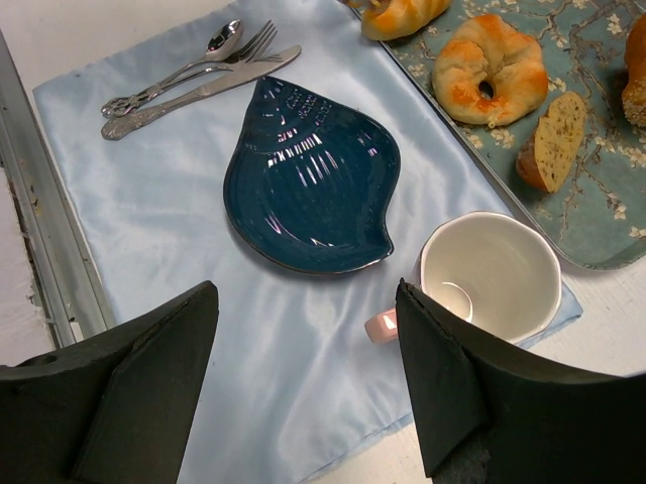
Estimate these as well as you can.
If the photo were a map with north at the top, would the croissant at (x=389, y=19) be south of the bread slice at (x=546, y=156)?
no
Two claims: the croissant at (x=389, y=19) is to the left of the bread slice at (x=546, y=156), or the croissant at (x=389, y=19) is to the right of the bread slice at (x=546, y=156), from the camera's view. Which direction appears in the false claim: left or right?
right
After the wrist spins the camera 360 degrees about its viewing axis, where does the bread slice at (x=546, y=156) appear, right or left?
right
